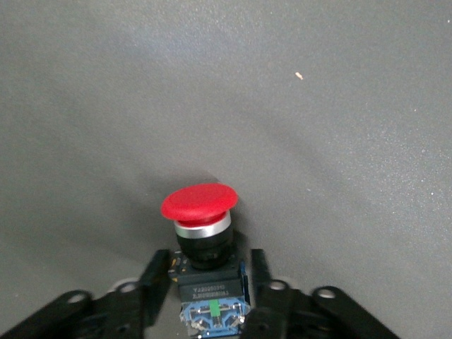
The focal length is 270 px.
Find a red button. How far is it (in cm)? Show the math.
Location: (203, 204)
Edge pixels: (161, 209), (237, 200)
Apparent span = √((237 - 161)² + (209 - 200)²) = 77 px
Physical span ≈ 3.7 cm
Depth = focal length · physical span / apparent span = 270 · 3.7 / 77 = 13.0 cm
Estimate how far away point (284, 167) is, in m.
0.15
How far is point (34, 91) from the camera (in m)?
0.15
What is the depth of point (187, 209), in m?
0.13
